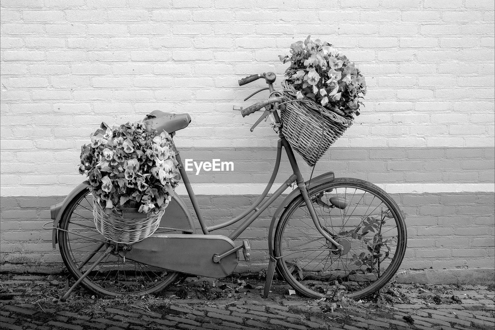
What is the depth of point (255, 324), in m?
3.11
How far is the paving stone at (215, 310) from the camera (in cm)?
327.9
